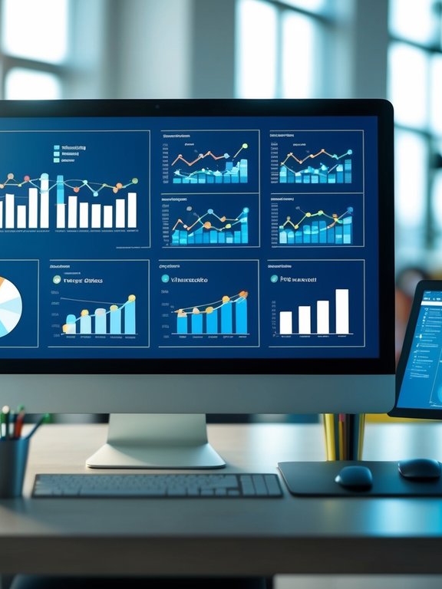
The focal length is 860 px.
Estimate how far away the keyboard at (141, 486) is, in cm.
114.5
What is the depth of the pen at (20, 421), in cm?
113.0
